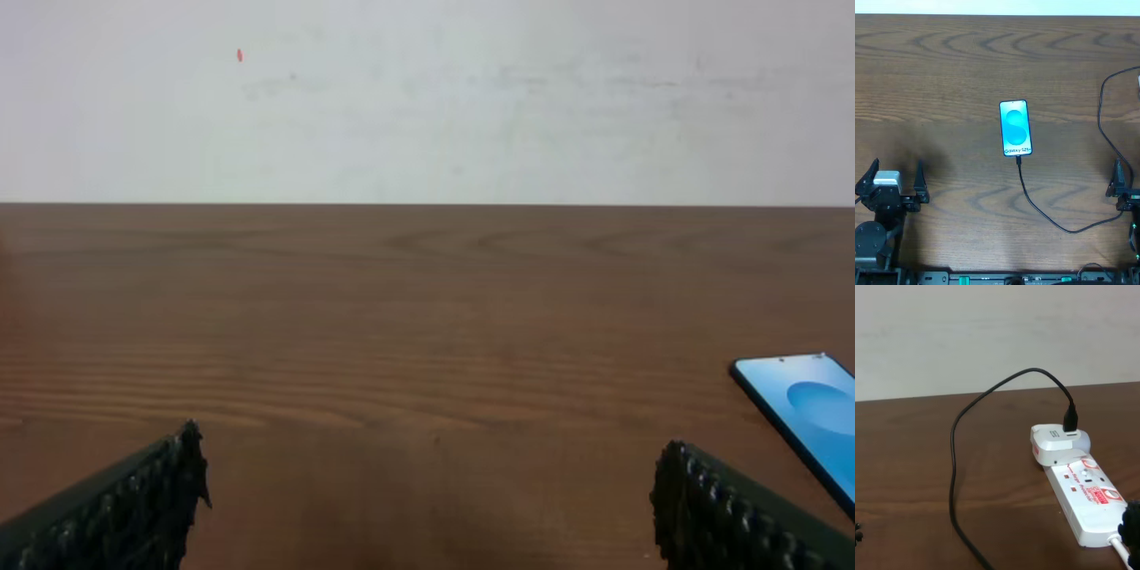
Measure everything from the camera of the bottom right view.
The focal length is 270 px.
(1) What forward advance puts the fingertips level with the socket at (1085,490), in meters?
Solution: Approximately 0.185 m.
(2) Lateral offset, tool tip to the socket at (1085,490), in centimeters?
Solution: Right by 12.3 cm.
